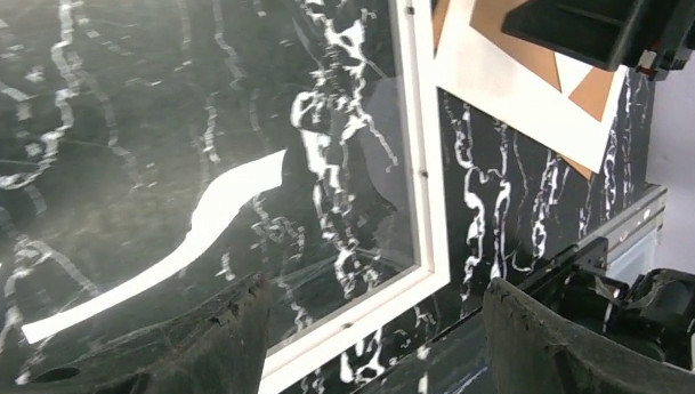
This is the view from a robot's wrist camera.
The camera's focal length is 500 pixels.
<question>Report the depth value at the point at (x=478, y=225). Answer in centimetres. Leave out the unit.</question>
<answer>41.6</answer>
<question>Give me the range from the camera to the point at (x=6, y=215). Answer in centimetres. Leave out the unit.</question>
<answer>20.6</answer>
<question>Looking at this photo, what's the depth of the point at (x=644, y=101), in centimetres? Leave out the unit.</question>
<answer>59.3</answer>
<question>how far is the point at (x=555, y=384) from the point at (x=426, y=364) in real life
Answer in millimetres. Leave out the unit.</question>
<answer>342</answer>
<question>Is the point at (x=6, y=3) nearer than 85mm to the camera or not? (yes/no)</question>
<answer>No</answer>
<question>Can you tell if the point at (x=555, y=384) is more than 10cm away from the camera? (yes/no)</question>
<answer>No</answer>
